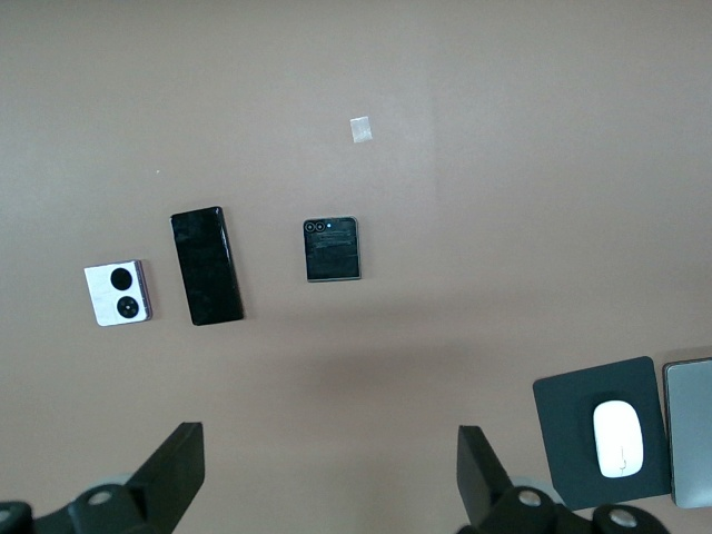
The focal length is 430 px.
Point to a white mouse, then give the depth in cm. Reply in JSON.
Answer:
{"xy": [619, 438], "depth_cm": 57.2}

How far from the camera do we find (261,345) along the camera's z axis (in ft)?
1.995

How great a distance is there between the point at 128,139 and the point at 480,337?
545 millimetres

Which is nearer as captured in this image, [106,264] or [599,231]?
[599,231]

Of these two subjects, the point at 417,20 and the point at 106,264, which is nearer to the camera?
the point at 417,20

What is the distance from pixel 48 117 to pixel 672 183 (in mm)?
823

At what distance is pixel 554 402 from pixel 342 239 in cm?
36.8

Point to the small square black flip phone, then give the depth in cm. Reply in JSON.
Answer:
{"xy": [332, 250], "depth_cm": 57.4}

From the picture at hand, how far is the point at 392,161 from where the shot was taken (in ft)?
1.835

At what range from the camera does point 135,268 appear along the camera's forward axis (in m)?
0.587

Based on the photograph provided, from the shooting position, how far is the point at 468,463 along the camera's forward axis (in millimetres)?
132

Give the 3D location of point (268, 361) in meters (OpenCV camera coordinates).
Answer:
(-0.129, 0.126, 0.611)

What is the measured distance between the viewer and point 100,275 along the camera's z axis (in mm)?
590

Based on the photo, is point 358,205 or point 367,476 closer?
point 358,205

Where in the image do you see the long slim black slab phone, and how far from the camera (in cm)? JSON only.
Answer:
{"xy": [205, 264], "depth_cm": 58.7}

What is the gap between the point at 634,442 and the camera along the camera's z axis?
57.2cm

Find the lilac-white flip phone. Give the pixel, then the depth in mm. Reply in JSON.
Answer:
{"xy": [116, 295], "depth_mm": 593}

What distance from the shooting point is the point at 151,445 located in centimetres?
64.2

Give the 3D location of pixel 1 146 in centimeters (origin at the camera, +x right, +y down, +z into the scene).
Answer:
(-49.0, -17.2, 58.7)

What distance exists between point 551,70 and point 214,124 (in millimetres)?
434

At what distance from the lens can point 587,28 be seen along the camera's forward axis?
0.520 metres
